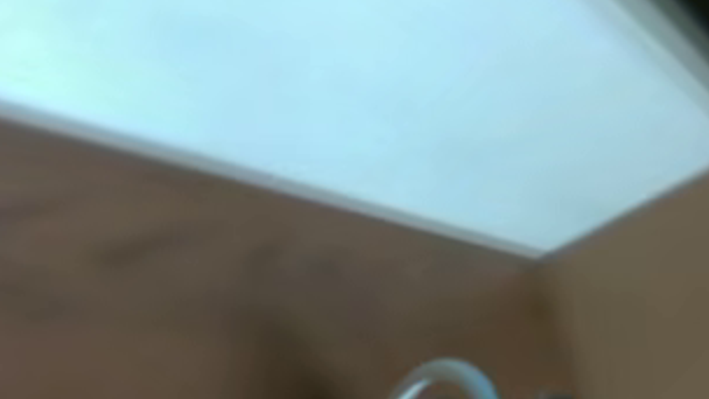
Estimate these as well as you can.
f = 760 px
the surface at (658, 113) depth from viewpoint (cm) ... 81
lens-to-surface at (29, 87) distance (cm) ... 59
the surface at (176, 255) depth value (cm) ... 64
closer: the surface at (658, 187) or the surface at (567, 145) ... surface at (567, 145)
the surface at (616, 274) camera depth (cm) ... 104
